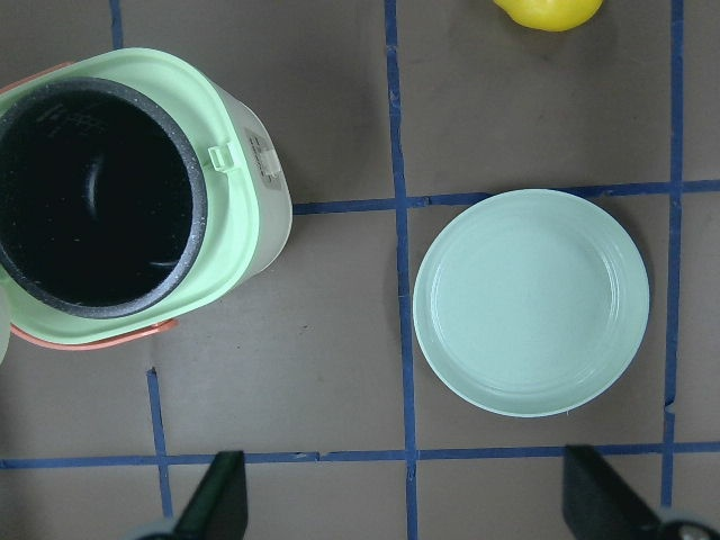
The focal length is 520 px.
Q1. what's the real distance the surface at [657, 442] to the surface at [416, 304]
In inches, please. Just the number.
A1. 10.4

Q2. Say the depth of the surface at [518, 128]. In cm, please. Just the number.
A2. 45.4

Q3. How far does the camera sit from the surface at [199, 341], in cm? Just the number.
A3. 49.9

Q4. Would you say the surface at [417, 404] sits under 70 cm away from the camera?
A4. yep

